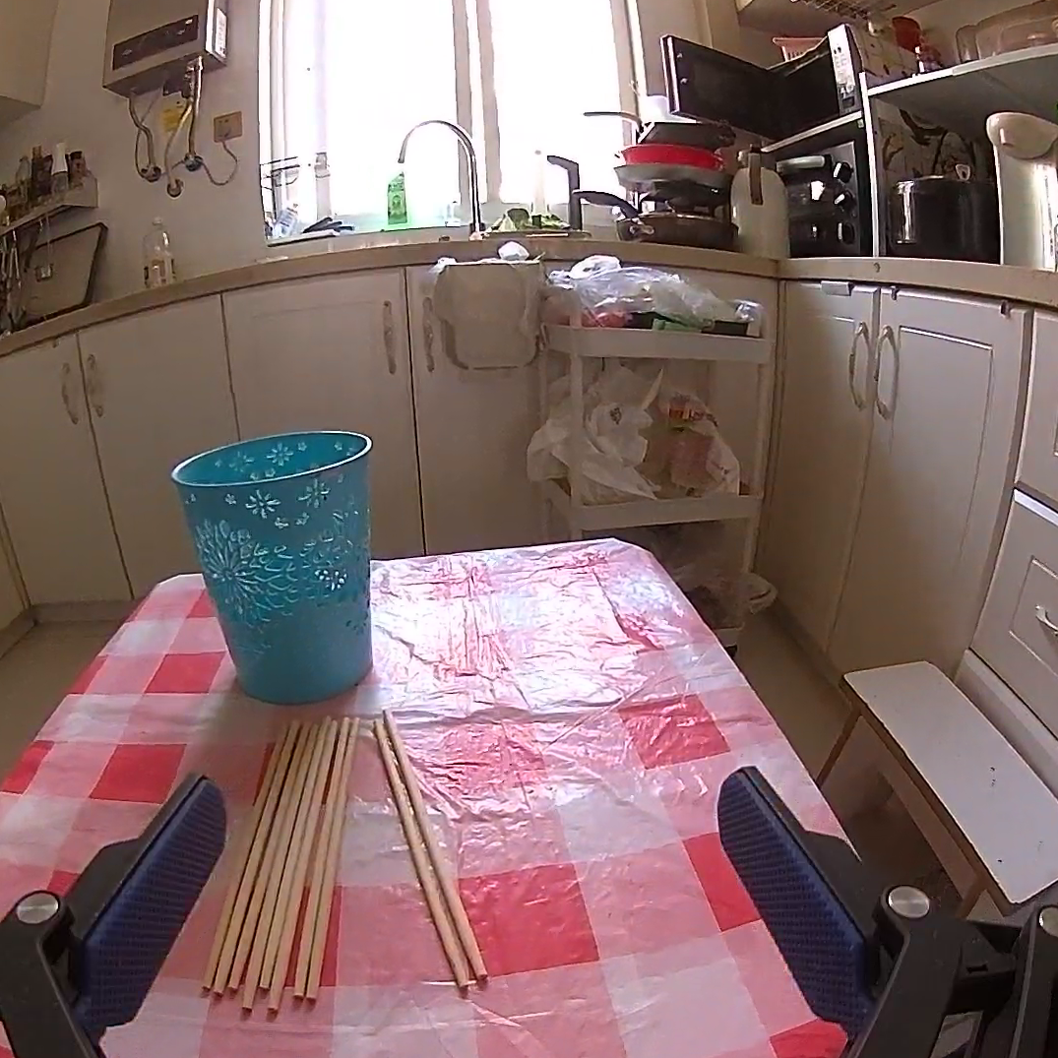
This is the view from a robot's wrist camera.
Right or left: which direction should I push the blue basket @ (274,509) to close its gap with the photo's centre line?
Right

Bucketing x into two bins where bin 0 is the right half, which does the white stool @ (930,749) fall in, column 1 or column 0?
Column 0

